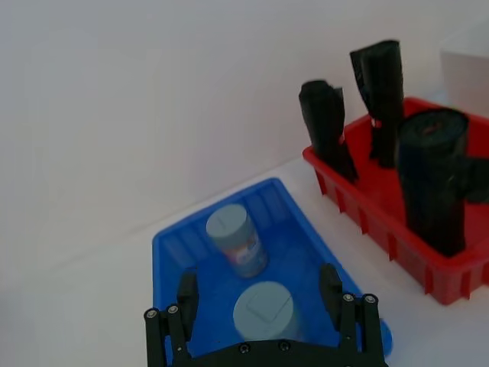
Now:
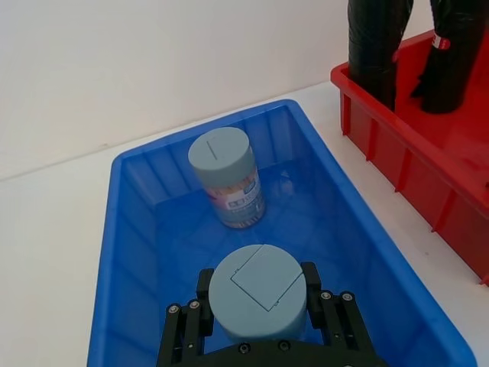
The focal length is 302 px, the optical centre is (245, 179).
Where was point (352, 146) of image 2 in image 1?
[330, 203]
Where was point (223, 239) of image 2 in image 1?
[239, 288]
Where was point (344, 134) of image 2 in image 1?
[323, 193]
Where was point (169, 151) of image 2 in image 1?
[192, 227]
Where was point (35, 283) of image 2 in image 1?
[99, 342]
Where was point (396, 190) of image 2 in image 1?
[363, 233]
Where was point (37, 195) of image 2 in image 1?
[91, 273]
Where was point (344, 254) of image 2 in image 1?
hidden
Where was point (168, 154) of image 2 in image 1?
[192, 229]
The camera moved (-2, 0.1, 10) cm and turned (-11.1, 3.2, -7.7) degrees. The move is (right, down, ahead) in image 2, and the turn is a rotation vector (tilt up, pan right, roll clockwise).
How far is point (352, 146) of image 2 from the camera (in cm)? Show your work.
In image 1: (330, 203)
Lens distortion: small
With the camera's turn undone = (330, 203) rotated by (11.1, -3.2, 7.7) degrees = (312, 154)
Shift in x = 312 - 352 = -40 px
Pixels from centre = 312 - 245 = 67 px
Depth = (focal length * move right - pixels from centre * move ahead) / shift = (302 * (-2) - 67 * 10) / (-40) = (-604 - 670) / (-40) = -1274 / (-40) = 31.9 cm
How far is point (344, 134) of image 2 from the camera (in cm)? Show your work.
In image 1: (323, 193)
Lens distortion: small
With the camera's turn undone = (323, 193) rotated by (11.1, -3.2, 7.7) degrees = (307, 144)
Shift in x = 307 - 344 = -37 px
Pixels from centre = 307 - 245 = 62 px
Depth = (focal length * move right - pixels from centre * move ahead) / shift = (302 * (-2) - 62 * 10) / (-37) = (-604 - 620) / (-37) = -1224 / (-37) = 33.1 cm
